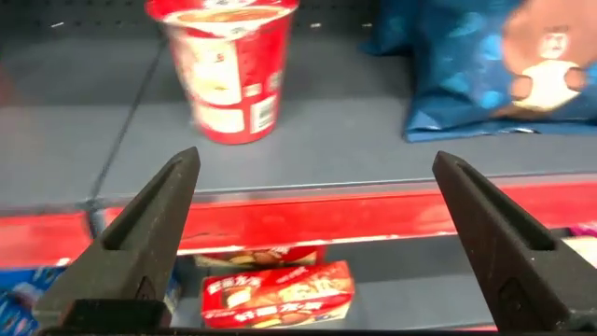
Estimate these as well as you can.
> What is the distance between the camera and the spot at (58,195)?
From the lens, the spot at (58,195) is about 22.4 centimeters away.
> Give the 3D distance separating the spot at (538,186) and the spot at (138,68).
The Euclidean distance from the spot at (538,186) to the spot at (138,68) measures 42.2 centimeters.
> Okay, the spot at (242,287) versus the spot at (538,186): which one's closer to the camera?
Of the spot at (242,287) and the spot at (538,186), the camera is closer to the spot at (538,186).
> Estimate how far from the lens the spot at (529,178) is.
From where the picture was taken, the spot at (529,178) is about 25.1 centimeters away.
> How much farther from the viewer is the spot at (138,68) than the spot at (212,156)?
The difference in camera distance, the spot at (138,68) minus the spot at (212,156), is 9.6 centimeters.
> Depth of the spot at (429,301) from the viewer?
The scene depth at the spot at (429,301) is 61.1 centimeters.
